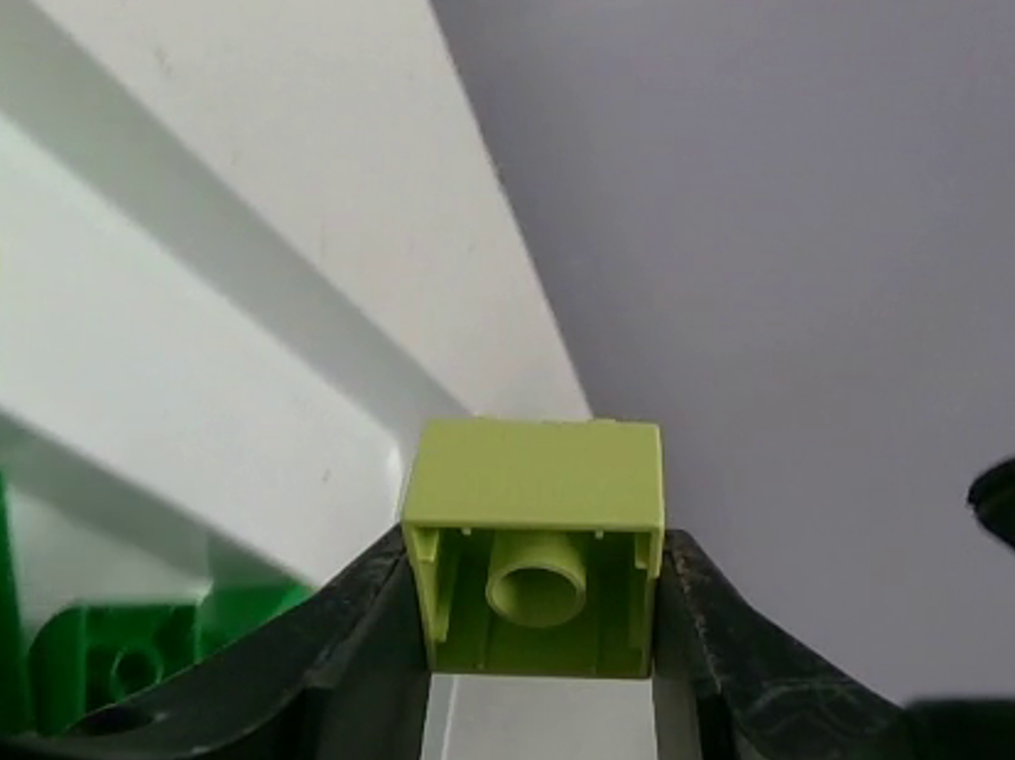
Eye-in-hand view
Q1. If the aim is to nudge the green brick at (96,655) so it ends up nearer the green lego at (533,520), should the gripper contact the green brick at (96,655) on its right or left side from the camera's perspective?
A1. left

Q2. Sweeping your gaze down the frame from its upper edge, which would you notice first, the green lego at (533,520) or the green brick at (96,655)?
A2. the green lego

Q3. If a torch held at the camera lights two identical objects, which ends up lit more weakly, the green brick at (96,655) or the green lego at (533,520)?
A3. the green brick

